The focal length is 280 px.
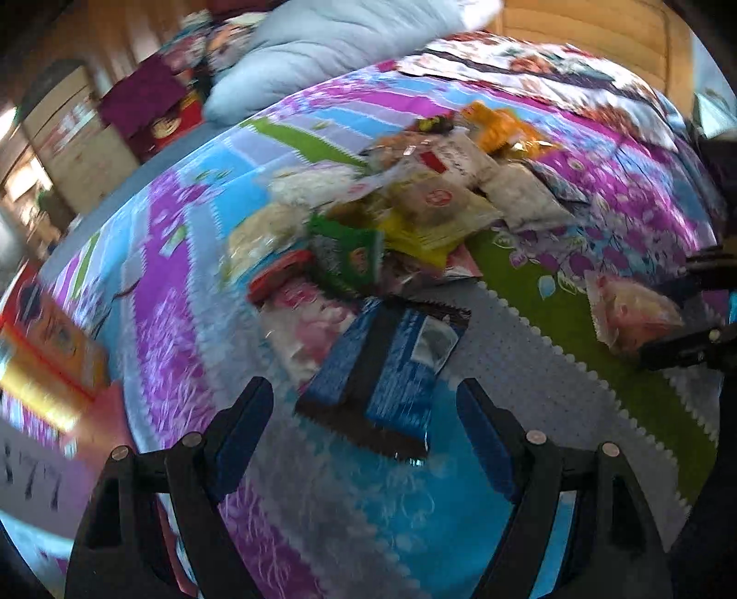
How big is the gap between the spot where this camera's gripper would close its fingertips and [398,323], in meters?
0.033

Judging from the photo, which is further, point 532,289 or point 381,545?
point 532,289

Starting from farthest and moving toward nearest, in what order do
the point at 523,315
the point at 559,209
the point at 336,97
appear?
the point at 336,97 → the point at 559,209 → the point at 523,315

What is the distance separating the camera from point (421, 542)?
0.307ft

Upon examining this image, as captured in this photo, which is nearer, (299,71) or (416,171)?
(416,171)

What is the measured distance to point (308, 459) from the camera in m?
0.128

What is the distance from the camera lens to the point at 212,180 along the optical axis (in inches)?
14.24

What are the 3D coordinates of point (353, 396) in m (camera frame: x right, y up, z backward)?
(-0.006, -0.040, -0.124)

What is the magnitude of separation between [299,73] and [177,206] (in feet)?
1.719

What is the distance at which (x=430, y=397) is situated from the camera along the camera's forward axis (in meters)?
0.123

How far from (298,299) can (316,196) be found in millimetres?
106

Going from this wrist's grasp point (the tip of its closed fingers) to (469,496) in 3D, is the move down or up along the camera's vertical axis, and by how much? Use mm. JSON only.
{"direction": "down", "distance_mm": 52}

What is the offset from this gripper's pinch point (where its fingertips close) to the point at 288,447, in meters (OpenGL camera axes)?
(-0.041, -0.039, -0.003)

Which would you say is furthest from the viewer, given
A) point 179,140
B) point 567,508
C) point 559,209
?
point 179,140

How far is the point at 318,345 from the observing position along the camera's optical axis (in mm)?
155

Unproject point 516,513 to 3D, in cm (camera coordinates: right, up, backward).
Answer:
(3.7, -5.1, -4.8)

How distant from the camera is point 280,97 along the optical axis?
1.906ft

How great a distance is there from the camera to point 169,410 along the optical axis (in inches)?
5.94

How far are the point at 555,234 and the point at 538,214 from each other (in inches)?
0.83

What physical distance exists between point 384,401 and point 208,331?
0.142 metres

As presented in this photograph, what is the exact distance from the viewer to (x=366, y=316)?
0.147 m

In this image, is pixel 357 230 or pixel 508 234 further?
pixel 508 234

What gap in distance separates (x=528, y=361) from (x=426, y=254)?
0.082 meters

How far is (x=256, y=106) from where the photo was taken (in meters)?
0.577

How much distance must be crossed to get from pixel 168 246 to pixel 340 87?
54.7cm

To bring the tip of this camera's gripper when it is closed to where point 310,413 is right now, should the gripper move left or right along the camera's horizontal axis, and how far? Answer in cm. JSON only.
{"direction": "left", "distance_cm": 2.6}

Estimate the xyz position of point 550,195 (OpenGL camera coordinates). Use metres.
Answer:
(0.161, 0.099, -0.196)
